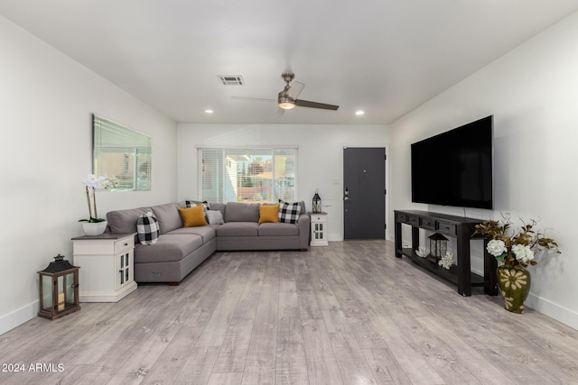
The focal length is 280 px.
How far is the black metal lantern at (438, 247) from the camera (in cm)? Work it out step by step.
Edge pixels: (436, 232), (436, 262)
Physical span ≈ 39.7 cm
Span in the image = 262 − 232 = 30 px
Depth = focal length × physical span / span in the image = 280 × 39.7 / 30 = 370.5 cm
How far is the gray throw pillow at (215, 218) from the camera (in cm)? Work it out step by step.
Edge pixels: (206, 217), (223, 217)
Physical span ≈ 30.8 cm
Span in the image = 223 − 206 = 17 px
Depth = focal length × physical span / span in the image = 280 × 30.8 / 17 = 507.3 cm
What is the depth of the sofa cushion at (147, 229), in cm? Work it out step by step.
Edge pixels: (148, 209), (150, 244)
Physical span ≈ 42.1 cm
Span in the image = √((150 − 148)² + (244 − 209)²) = 35 px
Depth = focal length × physical span / span in the image = 280 × 42.1 / 35 = 336.8 cm
